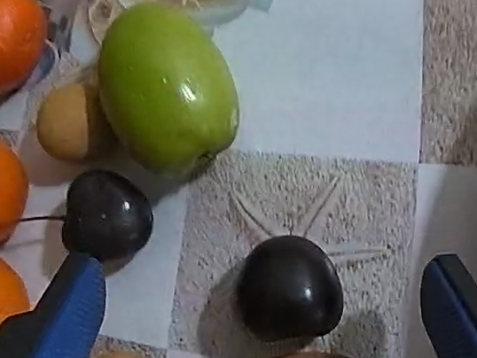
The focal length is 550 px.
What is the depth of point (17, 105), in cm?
17.9
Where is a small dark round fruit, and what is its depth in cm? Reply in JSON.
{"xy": [287, 289], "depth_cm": 12.5}
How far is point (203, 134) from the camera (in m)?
0.134
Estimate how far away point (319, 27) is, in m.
0.164
